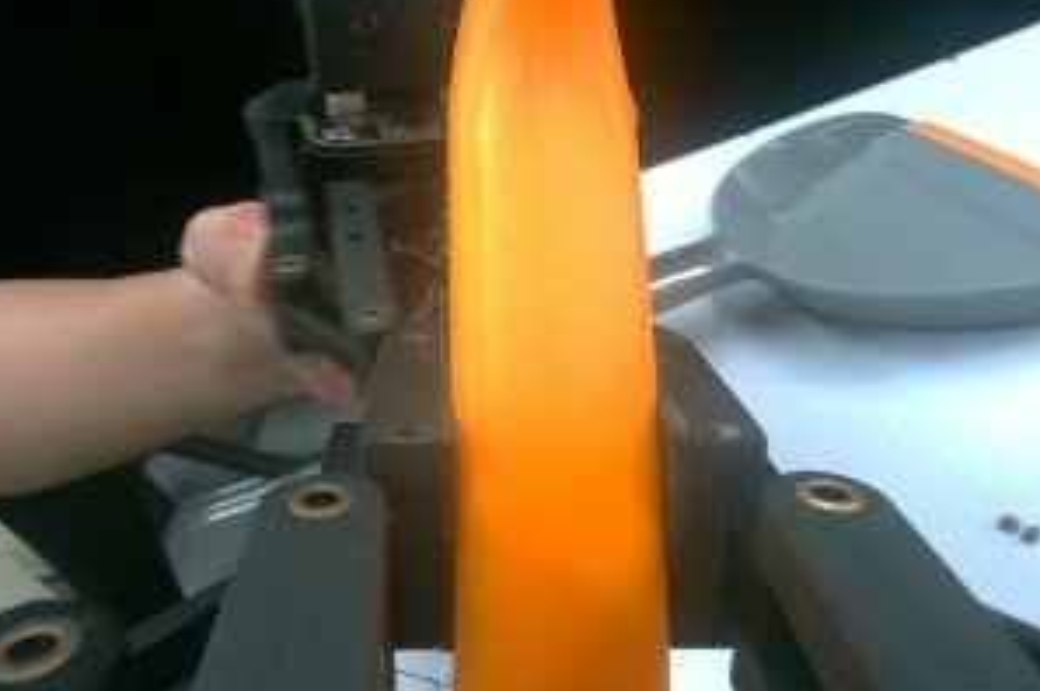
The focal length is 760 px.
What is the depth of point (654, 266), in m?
0.330
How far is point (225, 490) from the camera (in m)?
1.545
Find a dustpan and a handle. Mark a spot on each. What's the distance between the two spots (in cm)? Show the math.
Dustpan: at (940, 228), depth ≈ 33.6 cm
Handle: at (553, 406), depth ≈ 8.1 cm
Gap across the image ≈ 21.4 cm
Depth gap = 33.6 − 8.1 = 25.5 cm
Distance = √(gap across the image² + depth gap²) = √(21.4² + 25.5²) = 33.3 cm
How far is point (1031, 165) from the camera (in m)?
0.346
